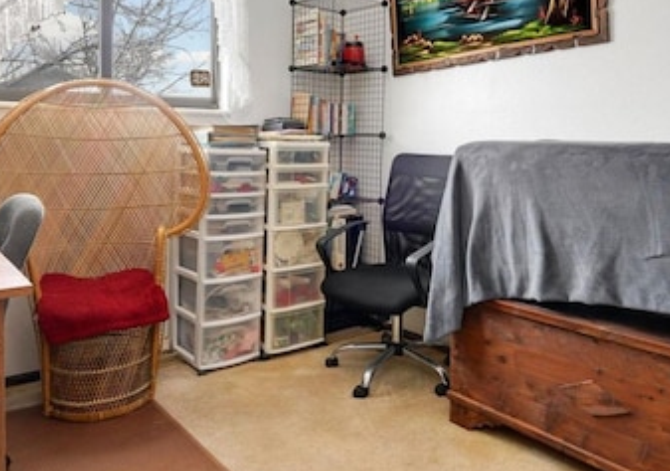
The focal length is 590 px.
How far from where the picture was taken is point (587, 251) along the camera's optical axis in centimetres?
181

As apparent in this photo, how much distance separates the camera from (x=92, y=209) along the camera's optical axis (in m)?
2.68

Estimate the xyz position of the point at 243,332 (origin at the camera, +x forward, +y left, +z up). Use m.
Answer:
(2.95, 0.44, -0.46)

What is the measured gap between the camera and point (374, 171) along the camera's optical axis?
3.45m

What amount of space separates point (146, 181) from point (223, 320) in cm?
74

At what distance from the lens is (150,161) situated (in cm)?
276

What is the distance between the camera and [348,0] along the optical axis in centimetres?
349

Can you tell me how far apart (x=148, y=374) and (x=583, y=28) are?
230 centimetres

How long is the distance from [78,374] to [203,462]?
66 cm

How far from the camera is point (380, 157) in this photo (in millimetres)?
3408

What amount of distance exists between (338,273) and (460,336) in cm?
71

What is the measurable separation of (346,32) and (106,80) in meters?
1.56

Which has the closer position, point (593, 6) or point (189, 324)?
point (593, 6)

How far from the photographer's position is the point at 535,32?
251cm

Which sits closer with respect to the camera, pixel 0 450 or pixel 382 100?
pixel 0 450

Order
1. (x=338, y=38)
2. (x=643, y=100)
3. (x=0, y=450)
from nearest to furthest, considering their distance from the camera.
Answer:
(x=0, y=450) → (x=643, y=100) → (x=338, y=38)

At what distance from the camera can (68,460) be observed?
213 cm

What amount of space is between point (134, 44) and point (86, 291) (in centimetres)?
126

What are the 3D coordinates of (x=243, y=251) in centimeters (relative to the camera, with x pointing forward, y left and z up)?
(287, 43, -6)

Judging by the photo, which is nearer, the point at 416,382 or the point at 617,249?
the point at 617,249

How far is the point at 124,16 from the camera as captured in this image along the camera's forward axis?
2.86 metres

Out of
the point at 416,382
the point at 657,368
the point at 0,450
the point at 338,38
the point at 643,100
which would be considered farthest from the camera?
the point at 338,38

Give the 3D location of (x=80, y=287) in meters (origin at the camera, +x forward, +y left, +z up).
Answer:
(2.48, 1.03, -0.20)
